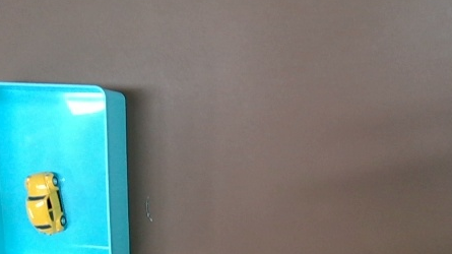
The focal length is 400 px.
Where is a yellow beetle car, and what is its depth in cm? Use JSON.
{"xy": [46, 215], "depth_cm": 64.2}
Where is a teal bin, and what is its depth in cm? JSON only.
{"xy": [5, 132], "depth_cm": 65.3}
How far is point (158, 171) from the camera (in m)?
0.66
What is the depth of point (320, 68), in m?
0.63
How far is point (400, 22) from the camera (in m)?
0.61
